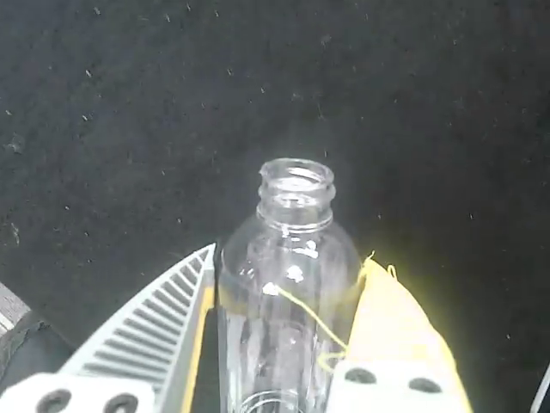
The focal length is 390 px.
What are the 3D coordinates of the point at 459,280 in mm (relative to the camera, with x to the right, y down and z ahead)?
(103, 42, 207)

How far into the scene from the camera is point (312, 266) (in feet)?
0.352

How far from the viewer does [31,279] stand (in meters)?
0.226

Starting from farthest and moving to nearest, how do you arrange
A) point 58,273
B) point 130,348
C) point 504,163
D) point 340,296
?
1. point 58,273
2. point 504,163
3. point 340,296
4. point 130,348

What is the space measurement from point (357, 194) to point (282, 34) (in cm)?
8.6

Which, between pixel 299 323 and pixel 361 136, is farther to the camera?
pixel 361 136

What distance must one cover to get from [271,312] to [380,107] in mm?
125

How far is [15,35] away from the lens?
197 millimetres

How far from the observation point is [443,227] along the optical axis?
201 mm

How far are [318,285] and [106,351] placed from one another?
54mm

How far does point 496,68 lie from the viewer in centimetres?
18.2

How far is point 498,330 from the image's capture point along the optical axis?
0.694 ft

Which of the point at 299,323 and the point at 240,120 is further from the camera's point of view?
the point at 240,120

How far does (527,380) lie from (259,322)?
0.640 feet

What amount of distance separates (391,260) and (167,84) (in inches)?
5.79

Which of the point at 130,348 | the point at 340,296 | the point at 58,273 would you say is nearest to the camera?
the point at 130,348

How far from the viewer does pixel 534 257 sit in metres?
0.201

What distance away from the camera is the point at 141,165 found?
206 millimetres

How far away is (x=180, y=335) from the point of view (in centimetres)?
9.4

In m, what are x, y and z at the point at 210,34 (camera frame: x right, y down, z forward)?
(-0.026, -0.080, 0.189)

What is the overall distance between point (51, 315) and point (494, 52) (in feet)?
0.896

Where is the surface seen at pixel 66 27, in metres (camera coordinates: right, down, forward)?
(-0.098, -0.086, 0.194)

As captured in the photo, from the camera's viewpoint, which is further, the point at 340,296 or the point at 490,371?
the point at 490,371
